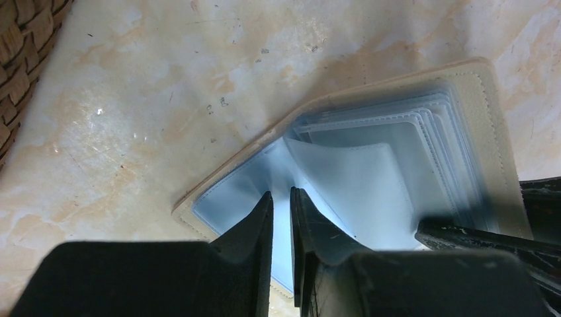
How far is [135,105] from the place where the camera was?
4.65 inches

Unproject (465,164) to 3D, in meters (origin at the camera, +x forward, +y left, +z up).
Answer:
(0.106, -0.068, -0.002)

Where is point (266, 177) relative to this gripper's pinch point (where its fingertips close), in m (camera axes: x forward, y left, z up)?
(0.000, 0.010, 0.010)

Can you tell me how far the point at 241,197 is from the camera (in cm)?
15.2

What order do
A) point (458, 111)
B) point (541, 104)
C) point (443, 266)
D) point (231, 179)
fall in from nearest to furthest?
point (443, 266) → point (458, 111) → point (231, 179) → point (541, 104)

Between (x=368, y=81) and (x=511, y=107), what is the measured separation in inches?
4.07

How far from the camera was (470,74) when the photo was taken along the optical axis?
0.090 m

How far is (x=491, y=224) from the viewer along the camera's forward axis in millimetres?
118

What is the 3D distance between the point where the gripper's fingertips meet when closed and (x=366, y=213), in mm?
44

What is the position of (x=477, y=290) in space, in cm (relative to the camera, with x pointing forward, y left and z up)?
(3.1, -2.1, -1.5)

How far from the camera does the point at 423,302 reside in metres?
0.031

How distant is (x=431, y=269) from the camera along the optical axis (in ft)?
0.108

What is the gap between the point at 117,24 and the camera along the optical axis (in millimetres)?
104

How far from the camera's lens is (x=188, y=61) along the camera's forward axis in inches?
4.55

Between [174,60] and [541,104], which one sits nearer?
[174,60]

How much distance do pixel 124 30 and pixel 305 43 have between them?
0.071m

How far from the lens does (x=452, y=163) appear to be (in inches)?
4.20

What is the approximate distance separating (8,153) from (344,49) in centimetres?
14.7

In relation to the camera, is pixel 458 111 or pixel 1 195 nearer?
pixel 458 111

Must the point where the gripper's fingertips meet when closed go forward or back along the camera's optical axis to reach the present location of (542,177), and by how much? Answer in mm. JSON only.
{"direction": "forward", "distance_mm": 66}

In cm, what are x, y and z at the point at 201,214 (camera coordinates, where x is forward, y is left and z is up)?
(15.1, 4.4, -3.0)

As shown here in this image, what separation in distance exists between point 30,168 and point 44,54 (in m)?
0.054

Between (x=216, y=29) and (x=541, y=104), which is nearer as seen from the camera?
(x=216, y=29)

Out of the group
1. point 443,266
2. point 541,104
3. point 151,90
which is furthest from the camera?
point 541,104

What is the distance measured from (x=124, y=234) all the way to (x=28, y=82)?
8.3 centimetres

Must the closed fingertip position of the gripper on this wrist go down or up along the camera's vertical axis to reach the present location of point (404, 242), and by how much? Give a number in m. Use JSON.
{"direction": "down", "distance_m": 0.026}

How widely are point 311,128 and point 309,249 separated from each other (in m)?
0.064
